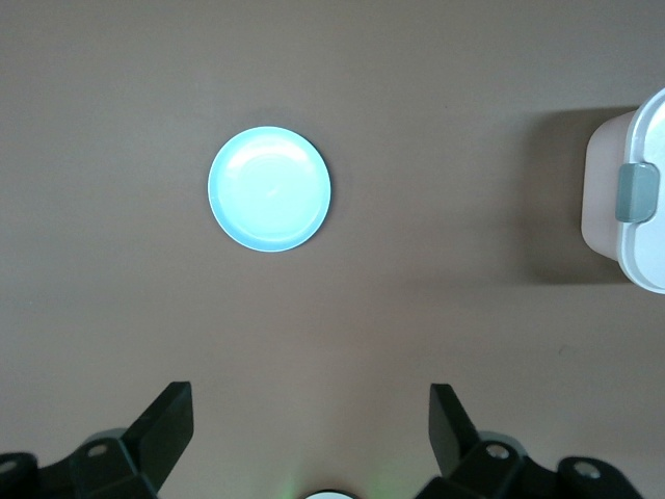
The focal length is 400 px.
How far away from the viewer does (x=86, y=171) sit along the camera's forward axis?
0.63 metres

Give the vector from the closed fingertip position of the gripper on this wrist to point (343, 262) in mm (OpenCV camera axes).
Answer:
(22, -49, 469)

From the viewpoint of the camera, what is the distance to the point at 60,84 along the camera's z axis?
60.8 cm

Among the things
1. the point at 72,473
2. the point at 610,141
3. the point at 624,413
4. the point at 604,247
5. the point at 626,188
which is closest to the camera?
the point at 72,473

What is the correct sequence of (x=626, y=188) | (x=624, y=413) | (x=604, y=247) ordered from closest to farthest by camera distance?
(x=626, y=188), (x=604, y=247), (x=624, y=413)

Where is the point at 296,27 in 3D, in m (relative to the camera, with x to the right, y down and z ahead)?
(-0.056, -0.323, 0.572)

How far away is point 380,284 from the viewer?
25.07 inches

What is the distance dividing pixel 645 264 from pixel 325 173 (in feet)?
1.36

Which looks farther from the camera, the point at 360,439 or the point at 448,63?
the point at 360,439

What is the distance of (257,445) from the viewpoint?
70.7 cm

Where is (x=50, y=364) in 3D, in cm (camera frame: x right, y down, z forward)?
(-50.2, 19.4, 70.1)

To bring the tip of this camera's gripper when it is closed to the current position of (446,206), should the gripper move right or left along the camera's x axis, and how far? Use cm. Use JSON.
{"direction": "right", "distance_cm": 17.7}

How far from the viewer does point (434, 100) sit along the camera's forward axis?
1.899 ft

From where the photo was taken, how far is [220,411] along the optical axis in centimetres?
69.8

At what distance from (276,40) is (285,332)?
1.459 feet

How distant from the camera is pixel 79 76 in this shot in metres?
0.60

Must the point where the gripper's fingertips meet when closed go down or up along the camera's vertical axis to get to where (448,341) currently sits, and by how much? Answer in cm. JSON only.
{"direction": "down", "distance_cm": 7.9}

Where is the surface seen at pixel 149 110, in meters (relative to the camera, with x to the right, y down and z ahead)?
(-0.283, -0.217, 0.607)

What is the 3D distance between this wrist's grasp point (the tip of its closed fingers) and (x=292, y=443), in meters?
0.60

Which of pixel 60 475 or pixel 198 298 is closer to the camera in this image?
pixel 60 475

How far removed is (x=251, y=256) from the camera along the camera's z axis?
2.102ft

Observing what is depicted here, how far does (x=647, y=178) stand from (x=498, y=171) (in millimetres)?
191

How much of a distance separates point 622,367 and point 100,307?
862 millimetres

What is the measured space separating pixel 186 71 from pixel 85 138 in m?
0.19

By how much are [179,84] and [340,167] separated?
270 mm

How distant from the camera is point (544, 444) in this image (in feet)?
2.21

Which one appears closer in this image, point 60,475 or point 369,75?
point 60,475
